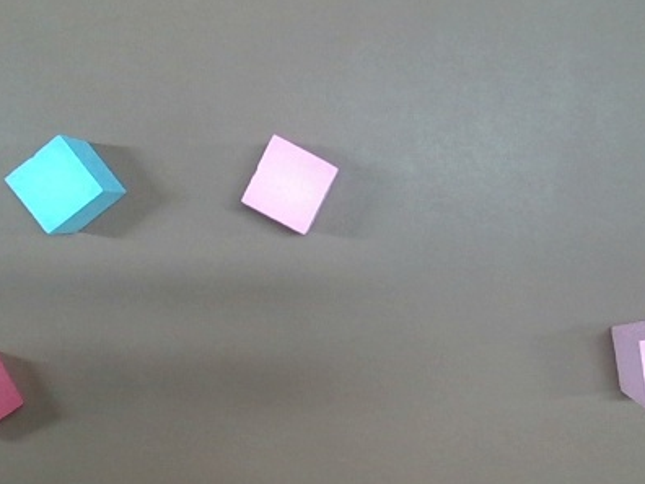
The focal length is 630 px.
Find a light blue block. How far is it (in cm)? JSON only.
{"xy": [65, 186], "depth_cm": 51.6}
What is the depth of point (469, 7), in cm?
54.4
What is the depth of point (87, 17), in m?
0.559
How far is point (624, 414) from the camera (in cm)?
58.3
